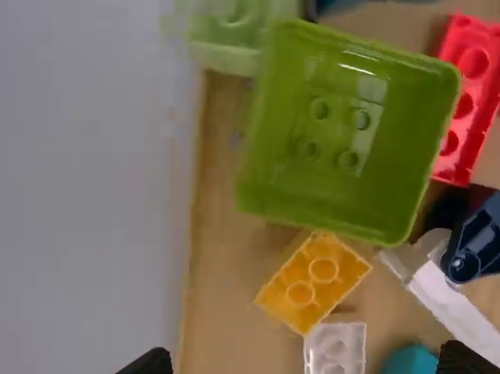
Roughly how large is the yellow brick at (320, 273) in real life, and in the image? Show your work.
Real size: about 4.7 cm
Edges: (278, 320), (346, 245)
Size in the image = sqrt((346 - 278)^2 + (320 - 245)^2) = 101 px
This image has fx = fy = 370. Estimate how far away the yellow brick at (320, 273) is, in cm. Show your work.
Depth = focal length * real size / size in the image = 370 * 4.7 / 101 = 17.2 cm
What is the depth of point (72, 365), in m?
0.215
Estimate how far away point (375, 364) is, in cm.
21.6
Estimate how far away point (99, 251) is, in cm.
19.1
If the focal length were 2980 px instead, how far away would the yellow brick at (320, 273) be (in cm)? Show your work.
Depth = focal length * real size / size in the image = 2980 * 4.7 / 101 = 138.7 cm
